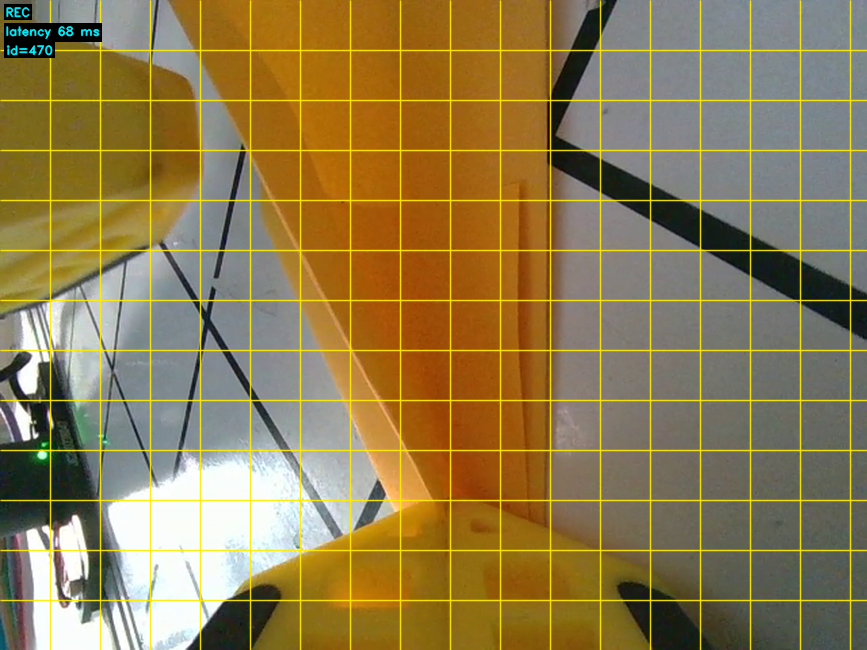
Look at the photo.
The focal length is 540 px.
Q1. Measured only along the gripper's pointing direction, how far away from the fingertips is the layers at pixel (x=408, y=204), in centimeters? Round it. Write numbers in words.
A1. three centimetres

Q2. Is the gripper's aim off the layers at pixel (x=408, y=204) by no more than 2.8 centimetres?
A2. no

